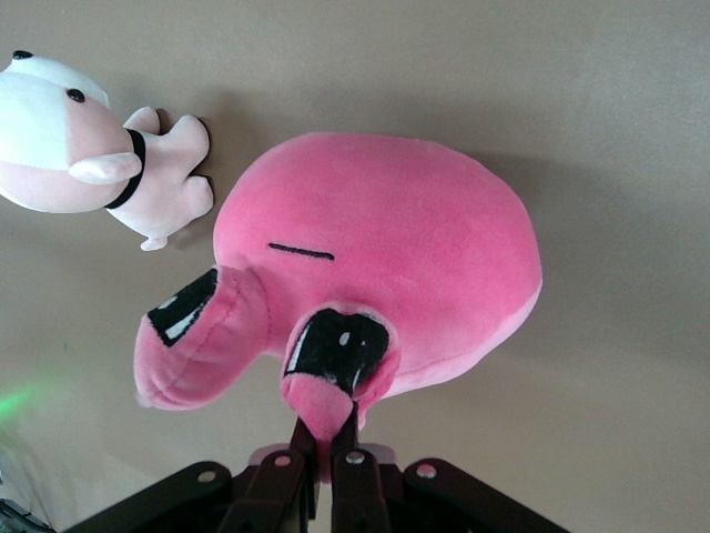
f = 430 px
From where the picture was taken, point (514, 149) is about 30.8 centimetres away.
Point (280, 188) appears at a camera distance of 16.7 centimetres.
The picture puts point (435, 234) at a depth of 16.9 centimetres.
